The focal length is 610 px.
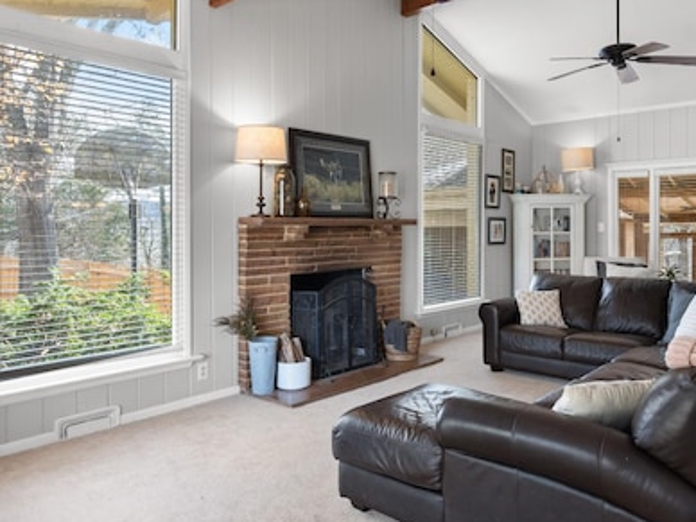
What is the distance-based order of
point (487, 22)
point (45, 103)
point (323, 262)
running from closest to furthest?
point (45, 103) < point (323, 262) < point (487, 22)

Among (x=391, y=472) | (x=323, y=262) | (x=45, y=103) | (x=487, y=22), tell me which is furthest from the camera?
(x=487, y=22)

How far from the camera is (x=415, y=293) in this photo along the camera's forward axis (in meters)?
6.16

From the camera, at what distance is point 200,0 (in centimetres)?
433

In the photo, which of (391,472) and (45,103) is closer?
(391,472)

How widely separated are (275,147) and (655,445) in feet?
10.9

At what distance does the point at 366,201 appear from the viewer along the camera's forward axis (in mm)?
5527

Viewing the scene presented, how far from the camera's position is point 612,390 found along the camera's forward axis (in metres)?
1.97

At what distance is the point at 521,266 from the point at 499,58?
8.39 feet

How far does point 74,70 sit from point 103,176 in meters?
0.63

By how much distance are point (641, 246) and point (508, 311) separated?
3124 mm

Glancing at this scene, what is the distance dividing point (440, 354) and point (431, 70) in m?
3.01

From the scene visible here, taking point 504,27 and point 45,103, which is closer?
point 45,103

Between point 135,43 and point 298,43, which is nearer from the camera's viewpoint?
point 135,43

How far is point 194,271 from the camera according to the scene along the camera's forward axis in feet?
14.2

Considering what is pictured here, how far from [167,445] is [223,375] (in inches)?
39.4

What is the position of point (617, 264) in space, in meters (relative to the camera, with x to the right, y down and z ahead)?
(2.89, 0.04, 6.26)

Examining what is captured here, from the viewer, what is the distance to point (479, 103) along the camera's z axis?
709 centimetres

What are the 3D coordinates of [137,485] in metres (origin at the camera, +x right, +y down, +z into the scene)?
(-1.00, 1.08, 3.01)

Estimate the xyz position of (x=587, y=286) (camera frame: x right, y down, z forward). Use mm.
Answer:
(2070, 217, 5062)

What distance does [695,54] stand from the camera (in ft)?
18.7

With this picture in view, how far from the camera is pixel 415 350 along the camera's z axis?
18.1 feet

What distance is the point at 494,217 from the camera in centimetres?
734
